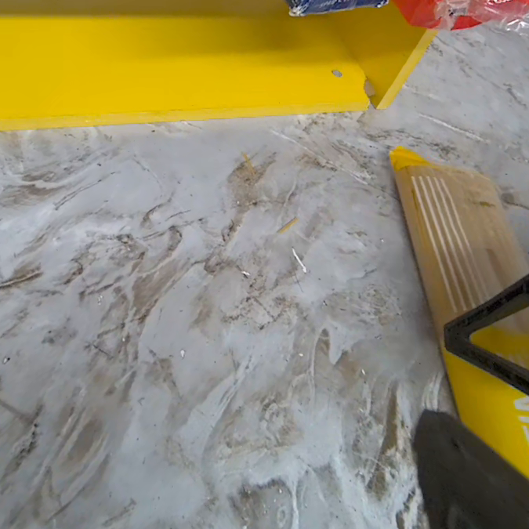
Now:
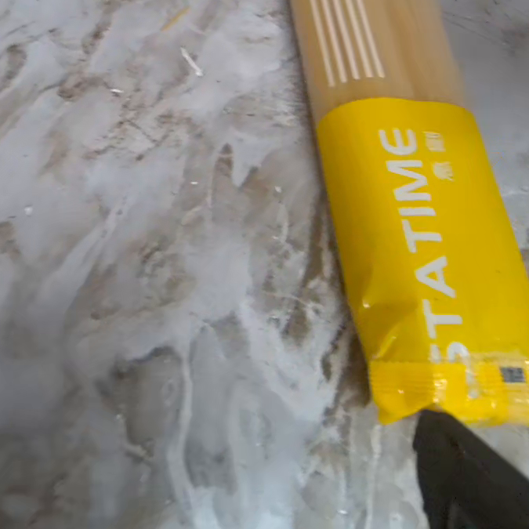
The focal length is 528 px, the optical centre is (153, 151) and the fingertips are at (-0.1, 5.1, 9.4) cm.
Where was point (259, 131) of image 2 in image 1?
[349, 323]
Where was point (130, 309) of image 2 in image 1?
[254, 445]
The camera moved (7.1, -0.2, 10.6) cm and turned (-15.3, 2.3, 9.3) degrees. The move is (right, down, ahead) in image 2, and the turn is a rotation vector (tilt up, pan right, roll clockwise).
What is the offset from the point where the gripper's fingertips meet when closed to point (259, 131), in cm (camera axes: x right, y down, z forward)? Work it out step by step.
Same point in image 1: (349, 323)
Lens distortion: small
With the camera's turn undone = (349, 323) rotated by (15.3, -2.3, -9.3) degrees = (330, 146)
Disparity in x = 330 - 259 = 71 px
Pixels from centre = 330 - 153 = 177 px
Depth = (focal length * move right - pixels from centre * move ahead) / disparity = (528 * 7.1 - 177 * 10.6) / 71 = (3748.8 - 1876.2) / 71 = 1872.6 / 71 = 26.4 cm
Right of the camera = (x - centre x) * depth / focal length = (259 - 153) * 26.4 / 528 = 5.3 cm
Down from the camera = (y - centre y) * depth / focal length = (131 - 151) * 26.4 / 528 = -1.0 cm
From the fingertips = (right, down, depth) - fingertips = (5.3, -1.0, 26.4) - (-0.1, 5.1, 9.4) = (5.4, -6.1, 17.0) cm
Between the fingers? no
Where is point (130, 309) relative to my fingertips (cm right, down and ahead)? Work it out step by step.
Same point in image 1: (254, 445)
Lens distortion: small
With the camera's turn undone = (254, 445) rotated by (15.3, -2.3, -9.3) degrees = (254, 264)
Disparity in x = 254 - 130 = 124 px
Pixels from centre = 254 - 153 = 101 px
Depth = (focal length * move right - pixels from centre * move ahead) / disparity = (528 * 7.1 - 101 * 10.6) / 124 = (3748.8 - 1070.6) / 124 = 2678.2 / 124 = 21.6 cm
Right of the camera ~ -0.9 cm
Down from the camera ~ 6.0 cm
From the fingertips = (right, down, depth) - fingertips = (-0.9, 6.0, 21.6) - (-0.1, 5.1, 9.4) = (-0.8, 0.9, 12.2) cm
Between the fingers? no
